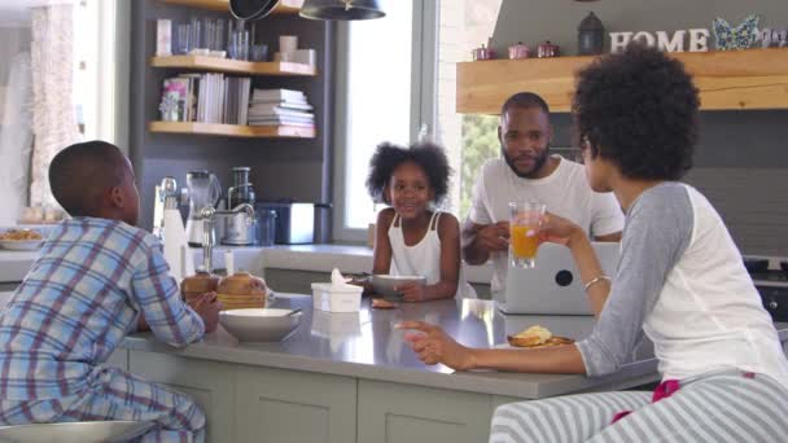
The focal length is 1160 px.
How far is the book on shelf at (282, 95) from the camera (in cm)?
589.1
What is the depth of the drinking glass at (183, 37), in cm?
564.8
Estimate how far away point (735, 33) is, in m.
4.74
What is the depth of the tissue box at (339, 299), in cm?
325.6
